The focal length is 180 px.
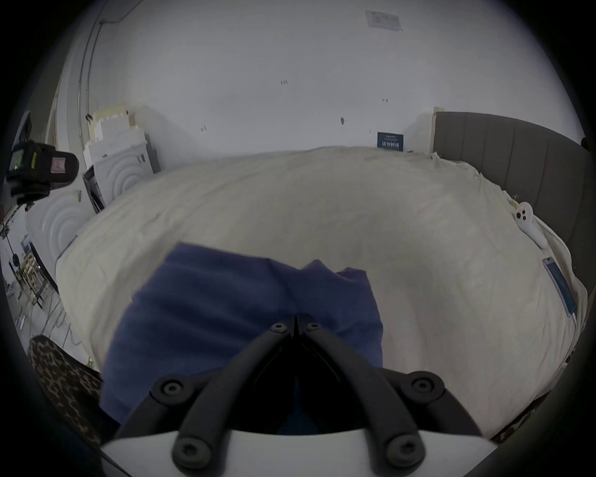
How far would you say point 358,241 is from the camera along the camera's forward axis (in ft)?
0.73

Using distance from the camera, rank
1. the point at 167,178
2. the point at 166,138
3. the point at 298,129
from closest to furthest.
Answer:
the point at 167,178
the point at 298,129
the point at 166,138

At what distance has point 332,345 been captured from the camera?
68 millimetres

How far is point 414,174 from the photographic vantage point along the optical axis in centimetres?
42.7

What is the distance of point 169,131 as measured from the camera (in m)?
1.03

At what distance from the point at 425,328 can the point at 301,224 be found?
211mm

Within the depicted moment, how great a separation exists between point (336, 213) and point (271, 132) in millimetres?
996

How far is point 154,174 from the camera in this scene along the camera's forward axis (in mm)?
1038

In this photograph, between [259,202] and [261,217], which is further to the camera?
[259,202]

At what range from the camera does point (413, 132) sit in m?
0.83

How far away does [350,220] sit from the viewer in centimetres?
26.4

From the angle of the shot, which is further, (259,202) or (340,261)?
(259,202)

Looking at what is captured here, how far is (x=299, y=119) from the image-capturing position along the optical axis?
932mm

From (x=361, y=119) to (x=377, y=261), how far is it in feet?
3.46

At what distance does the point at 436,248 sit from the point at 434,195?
200mm

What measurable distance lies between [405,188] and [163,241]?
515 millimetres

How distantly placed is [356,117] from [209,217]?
1034 millimetres

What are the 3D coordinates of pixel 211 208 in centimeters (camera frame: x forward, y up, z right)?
(34.4, 6.5, -18.5)

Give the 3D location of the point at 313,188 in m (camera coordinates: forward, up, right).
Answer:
(0.375, 0.111, 0.032)

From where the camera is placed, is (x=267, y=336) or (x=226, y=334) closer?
(x=267, y=336)

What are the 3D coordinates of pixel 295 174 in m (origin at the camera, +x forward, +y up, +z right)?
(0.468, 0.179, -0.007)

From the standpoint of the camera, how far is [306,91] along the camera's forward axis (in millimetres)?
817

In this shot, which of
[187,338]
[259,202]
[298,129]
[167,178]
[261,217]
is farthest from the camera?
[298,129]
